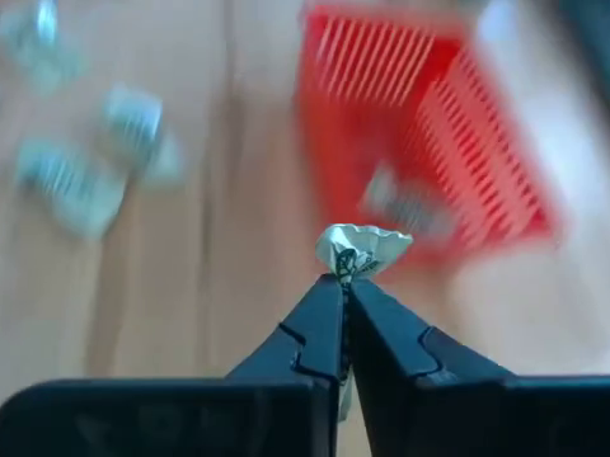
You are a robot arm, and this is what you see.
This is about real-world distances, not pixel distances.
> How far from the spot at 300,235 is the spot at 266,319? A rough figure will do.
About 2 inches.
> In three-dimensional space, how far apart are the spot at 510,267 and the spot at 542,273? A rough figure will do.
About 1 inch.
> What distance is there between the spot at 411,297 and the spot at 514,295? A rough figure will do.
About 3 inches.
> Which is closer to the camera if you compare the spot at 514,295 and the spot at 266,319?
The spot at 266,319.
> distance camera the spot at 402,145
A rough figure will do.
About 11 inches.
